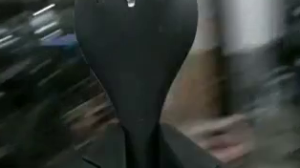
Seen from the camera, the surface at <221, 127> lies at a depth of 26.1 in.
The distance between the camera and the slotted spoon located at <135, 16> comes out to 4.0 in.
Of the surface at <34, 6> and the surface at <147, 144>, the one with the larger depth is the surface at <34, 6>.
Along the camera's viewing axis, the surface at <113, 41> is 4.0 in out.
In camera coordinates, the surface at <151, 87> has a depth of 4.0 in.
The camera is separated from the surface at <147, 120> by 4.0 in.
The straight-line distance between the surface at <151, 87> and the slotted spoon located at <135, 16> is 0.9 in.
